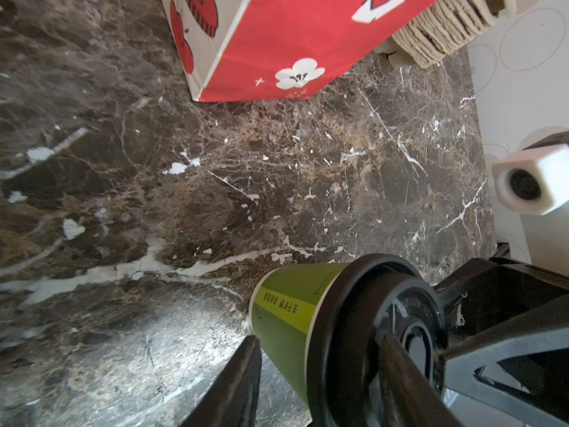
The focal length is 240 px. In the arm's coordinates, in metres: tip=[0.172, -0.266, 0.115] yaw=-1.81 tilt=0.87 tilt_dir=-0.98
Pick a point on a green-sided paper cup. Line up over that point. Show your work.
Green-sided paper cup: pixel (288, 295)
Spot straight below the gripper: (317, 348)
Offset right in the picture ≈ 0.015 m (measured parallel to the ground, though from here the point appears left of the landing spot)
Offset up in the picture ≈ 0.012 m
Picture right, in the arm's axes = (cos(yaw), sin(yaw)) = (cos(-1.81), sin(-1.81)) = (-0.237, -0.972)
Picture up, in the arm's axes = (-sin(yaw), cos(yaw)) = (0.972, -0.237)
Move = offset right × picture right + offset up × picture up = 0.015 × (-0.237, -0.972) + 0.012 × (0.972, -0.237) = (0.008, -0.017) m
New position = tip + move = (0.172, -0.266) + (0.008, -0.017) = (0.180, -0.283) m
Distance to move = √(0.008² + (-0.017)²) = 0.019 m
Lined up before moving (within 0.02 m)? 0.019 < 0.02, so yes
